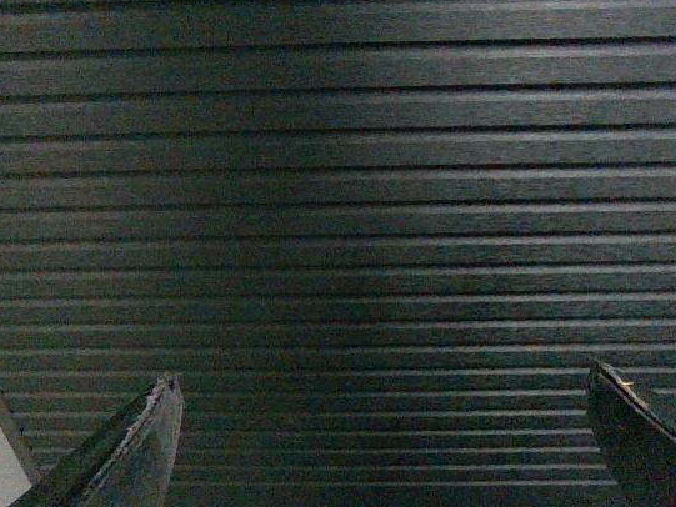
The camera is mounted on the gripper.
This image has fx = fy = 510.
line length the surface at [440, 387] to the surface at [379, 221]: 14.2 cm
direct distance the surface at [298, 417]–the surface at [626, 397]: 32.8 cm
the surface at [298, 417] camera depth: 38.6 cm
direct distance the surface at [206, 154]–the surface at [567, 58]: 20.4 cm
